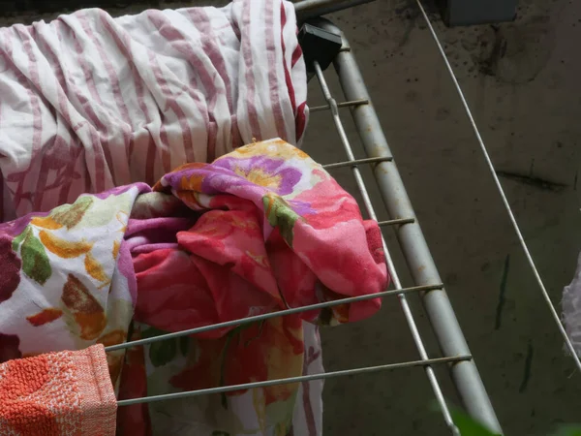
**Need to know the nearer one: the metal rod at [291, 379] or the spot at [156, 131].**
metal rod at [291, 379]

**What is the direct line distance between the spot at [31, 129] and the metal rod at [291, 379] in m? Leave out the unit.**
0.41

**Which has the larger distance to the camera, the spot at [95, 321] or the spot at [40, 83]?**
spot at [40, 83]

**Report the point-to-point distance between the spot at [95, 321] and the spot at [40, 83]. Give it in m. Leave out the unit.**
0.33

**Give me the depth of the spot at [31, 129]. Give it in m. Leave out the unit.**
1.27

